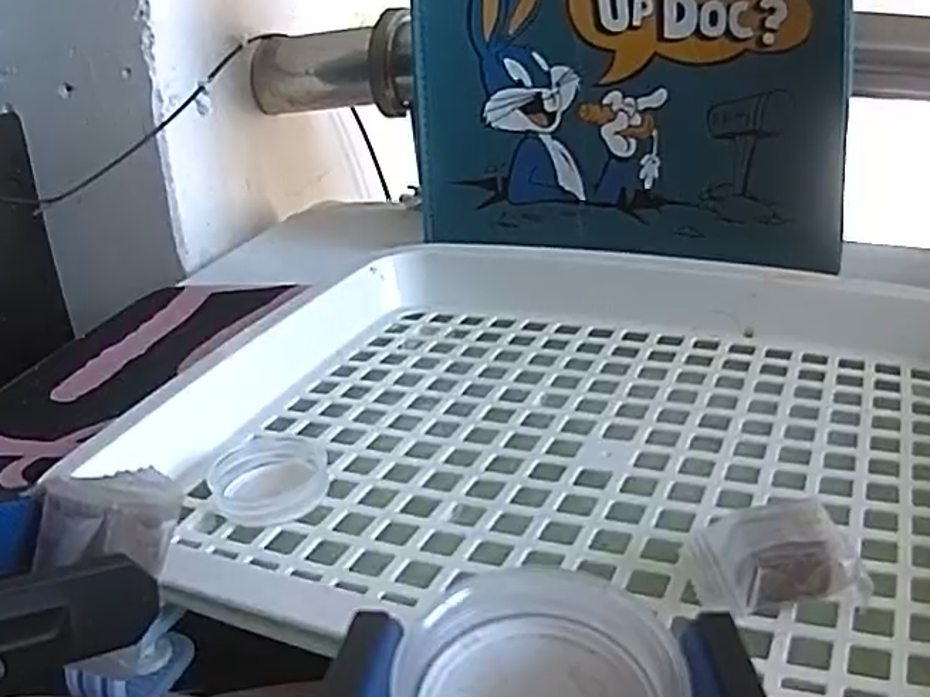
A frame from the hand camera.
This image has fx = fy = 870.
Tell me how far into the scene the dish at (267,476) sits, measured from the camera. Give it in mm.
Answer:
About 286mm
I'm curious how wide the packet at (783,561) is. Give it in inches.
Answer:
About 1.2in
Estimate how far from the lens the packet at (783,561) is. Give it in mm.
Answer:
About 214mm
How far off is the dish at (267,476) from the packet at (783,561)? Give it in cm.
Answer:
About 17.1cm
